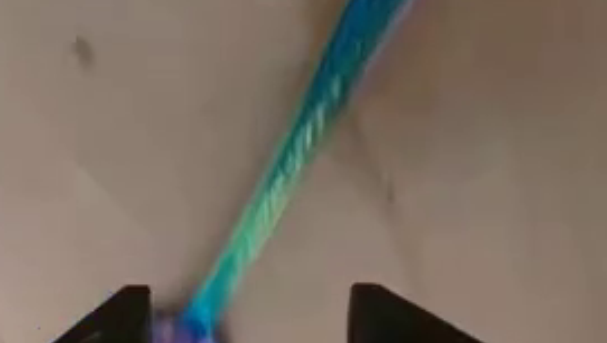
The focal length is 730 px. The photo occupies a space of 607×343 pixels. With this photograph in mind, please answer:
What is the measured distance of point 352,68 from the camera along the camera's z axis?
11.3 centimetres

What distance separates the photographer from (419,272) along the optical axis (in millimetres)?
129

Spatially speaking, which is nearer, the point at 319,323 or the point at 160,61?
the point at 160,61

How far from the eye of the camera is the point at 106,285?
13.8 cm

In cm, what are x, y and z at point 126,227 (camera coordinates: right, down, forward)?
(-3.3, 1.0, 13.1)

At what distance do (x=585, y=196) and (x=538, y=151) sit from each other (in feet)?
0.04

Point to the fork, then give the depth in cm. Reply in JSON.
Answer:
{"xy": [363, 41], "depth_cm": 11.1}

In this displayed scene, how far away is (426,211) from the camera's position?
12.3 centimetres

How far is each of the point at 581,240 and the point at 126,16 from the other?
80 millimetres

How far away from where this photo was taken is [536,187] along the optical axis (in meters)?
0.12

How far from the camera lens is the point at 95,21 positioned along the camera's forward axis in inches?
4.43

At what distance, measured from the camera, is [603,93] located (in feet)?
0.36

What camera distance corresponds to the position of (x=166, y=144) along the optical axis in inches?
4.80

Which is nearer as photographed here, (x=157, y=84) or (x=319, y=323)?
(x=157, y=84)

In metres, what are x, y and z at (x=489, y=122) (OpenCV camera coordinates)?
(0.027, -0.007, 0.115)

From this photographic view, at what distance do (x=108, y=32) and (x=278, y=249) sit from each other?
0.05 metres

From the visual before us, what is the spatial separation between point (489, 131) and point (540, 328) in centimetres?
3.9
